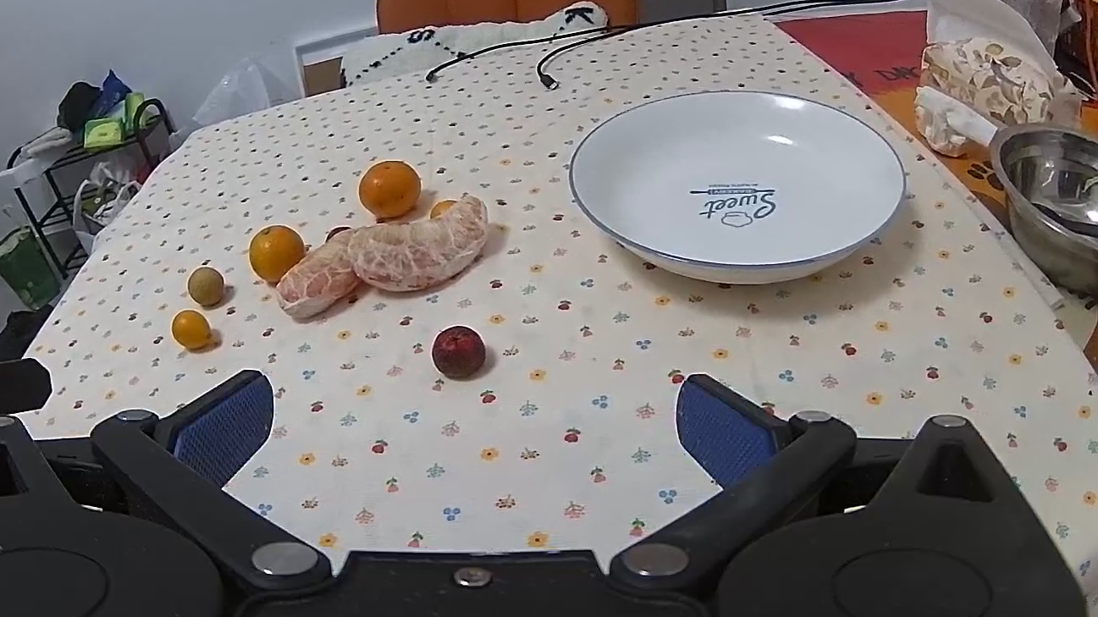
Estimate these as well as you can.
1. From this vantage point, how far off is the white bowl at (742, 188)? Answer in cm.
38.5 cm.
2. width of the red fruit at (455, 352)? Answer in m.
0.026 m.
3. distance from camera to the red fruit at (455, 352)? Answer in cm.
30.5 cm.
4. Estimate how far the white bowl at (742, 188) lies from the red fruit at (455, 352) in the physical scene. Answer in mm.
218 mm.
